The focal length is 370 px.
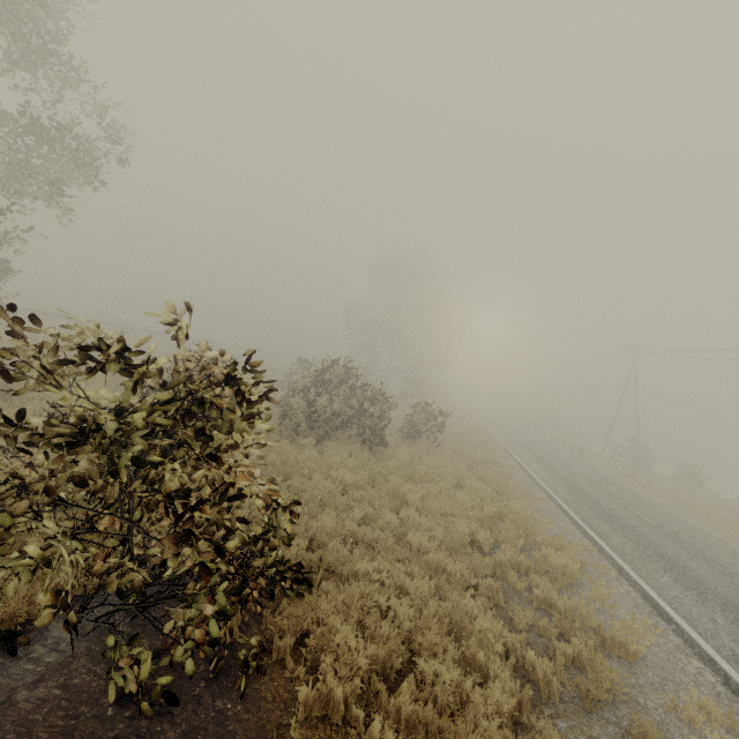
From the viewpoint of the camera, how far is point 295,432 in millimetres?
14086

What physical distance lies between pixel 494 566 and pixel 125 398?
797 cm

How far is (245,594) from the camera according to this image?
4000 millimetres

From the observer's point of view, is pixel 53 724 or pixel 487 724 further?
pixel 487 724

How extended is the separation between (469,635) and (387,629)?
124cm

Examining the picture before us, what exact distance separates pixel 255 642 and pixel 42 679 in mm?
2210

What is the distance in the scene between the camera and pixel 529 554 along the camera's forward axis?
30.3ft

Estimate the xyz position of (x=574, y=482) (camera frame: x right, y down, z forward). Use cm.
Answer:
(1063, 584, 1917)

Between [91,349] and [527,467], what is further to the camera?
[527,467]

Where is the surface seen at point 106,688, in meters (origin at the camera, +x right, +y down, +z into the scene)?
(-2.68, 3.25, 3.76)

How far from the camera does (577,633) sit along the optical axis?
19.3 feet

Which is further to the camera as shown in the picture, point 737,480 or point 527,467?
point 737,480

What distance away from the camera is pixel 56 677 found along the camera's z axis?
376cm

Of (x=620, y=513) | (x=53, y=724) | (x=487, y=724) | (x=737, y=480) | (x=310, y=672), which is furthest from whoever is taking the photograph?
(x=737, y=480)

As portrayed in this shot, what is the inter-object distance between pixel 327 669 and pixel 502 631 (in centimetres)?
330

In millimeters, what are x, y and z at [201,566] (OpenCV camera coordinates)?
(-1259, 1476, 2770)

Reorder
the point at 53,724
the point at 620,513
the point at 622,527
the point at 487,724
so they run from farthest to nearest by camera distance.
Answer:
the point at 620,513
the point at 622,527
the point at 487,724
the point at 53,724

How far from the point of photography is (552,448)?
3247 centimetres

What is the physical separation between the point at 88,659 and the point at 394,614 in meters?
3.71

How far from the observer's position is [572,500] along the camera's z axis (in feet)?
50.1

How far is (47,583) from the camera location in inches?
91.7

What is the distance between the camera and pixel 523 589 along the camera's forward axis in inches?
291

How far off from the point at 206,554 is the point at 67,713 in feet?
8.18
